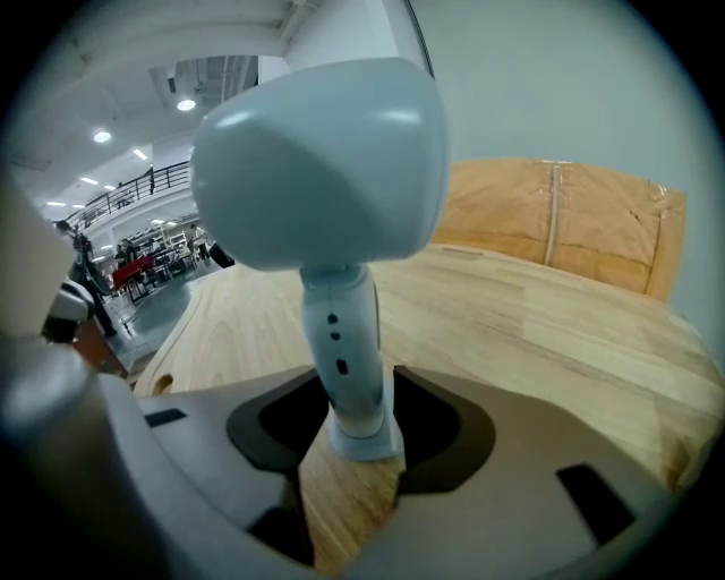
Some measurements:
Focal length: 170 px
[request] Tell me the distance from the camera to the spot at x=442, y=295.
[reply] Around 0.257 meters.
[request] Tell me if the spot at x=470, y=213 is beyond 0.8 meters from the camera. Return a boolean.
[reply] False
[request] how far is it the spot at x=389, y=305 to the spot at x=470, y=213
[reply] Around 0.418 meters.
[request] Estimate the true distance between the spot at x=297, y=296 and the spot at x=295, y=305.
[reply] Around 0.035 meters.
[request] How far into the scene is the spot at x=312, y=219, counting from the camera?
[reply] Around 0.048 meters.
[request] How far is the spot at x=409, y=363 from where the picture was taken?
[reply] Around 0.152 meters.
[request] distance between the spot at x=442, y=295 and the spot at x=312, y=219?
[reply] Around 0.257 meters.
